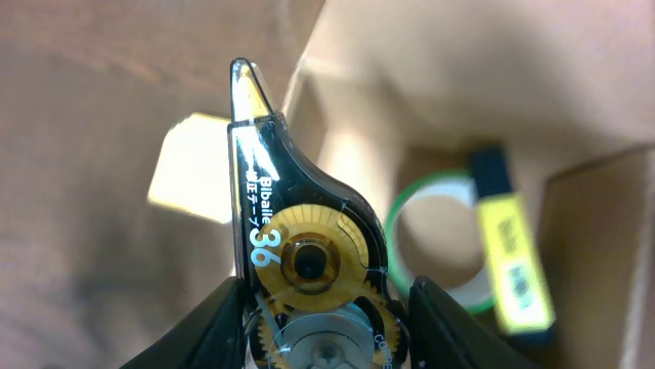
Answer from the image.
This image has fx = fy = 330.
The width across the yellow highlighter works out to 3 centimetres.
The nearer to the camera, of the yellow highlighter and the green tape roll, is the yellow highlighter.
The span of the yellow highlighter along its longest direction is 11 centimetres.
